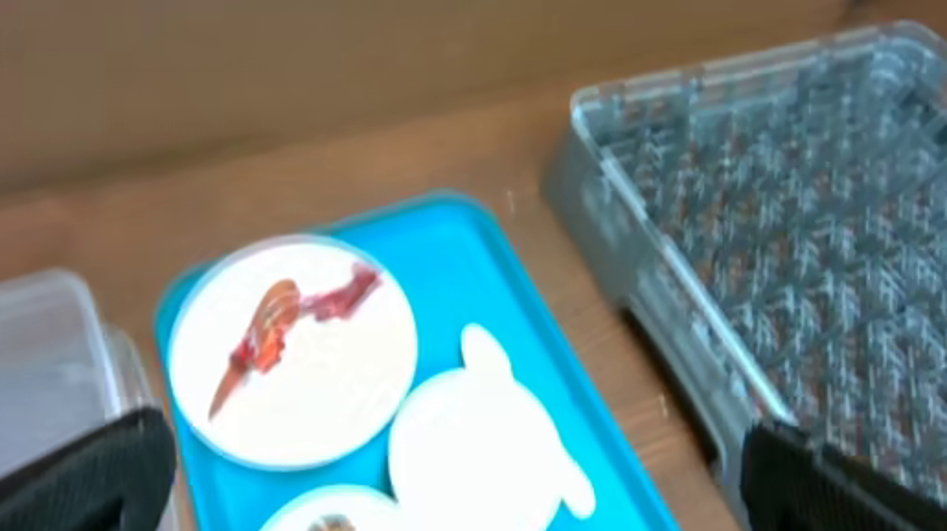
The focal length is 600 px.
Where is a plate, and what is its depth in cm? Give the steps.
Position in the image: (302, 377)
Edge pixels: (228, 455), (358, 251)
Apparent size = sqrt((358 - 228)^2 + (455 - 251)^2) = 242 px
True size ≈ 18.4 cm
Distance from the camera = focal length * true size / apparent size = 600 * 18.4 / 242 = 45.6 cm
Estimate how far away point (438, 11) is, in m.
0.562
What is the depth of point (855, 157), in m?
0.658
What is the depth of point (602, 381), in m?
0.504
